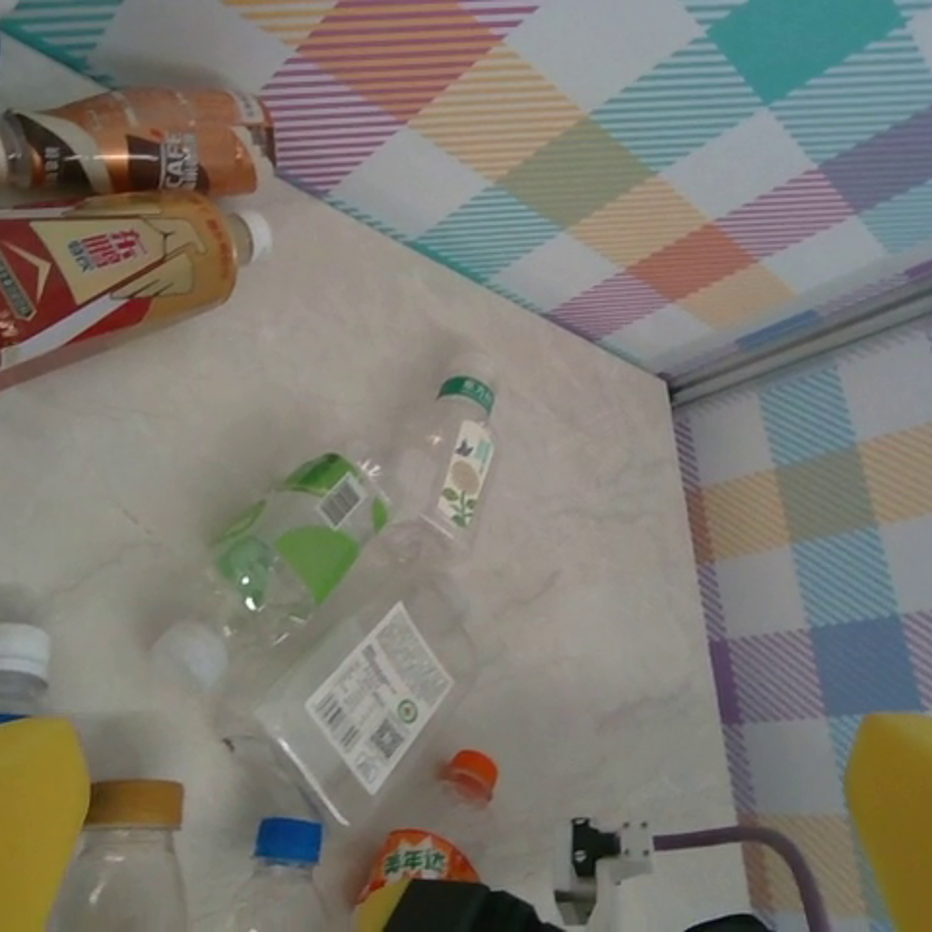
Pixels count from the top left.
Does a forward translation of 500 mm carry the gripper's fingertips past the point level with the red-labelled bottle at (84,272)?
yes

Does the brown-labelled bottle at (142,142) need to be pushed right or left to be horizontally centred in the photo?
right

Horizontally in the image, which side of the red-labelled bottle at (84,272) is the gripper on?
right

